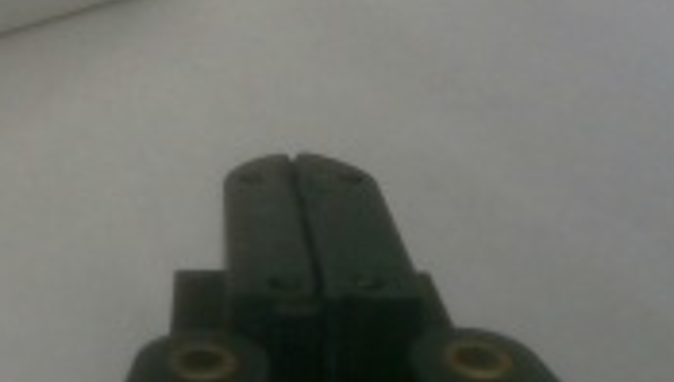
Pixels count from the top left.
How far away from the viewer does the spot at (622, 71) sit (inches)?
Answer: 7.4 inches
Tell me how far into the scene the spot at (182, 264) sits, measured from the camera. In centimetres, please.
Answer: 16.7 centimetres
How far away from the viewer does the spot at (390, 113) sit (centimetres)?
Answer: 18.1 centimetres
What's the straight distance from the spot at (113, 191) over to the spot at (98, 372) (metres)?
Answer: 0.038 metres
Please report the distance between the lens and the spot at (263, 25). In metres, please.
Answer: 0.188 metres
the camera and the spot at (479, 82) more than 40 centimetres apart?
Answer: no
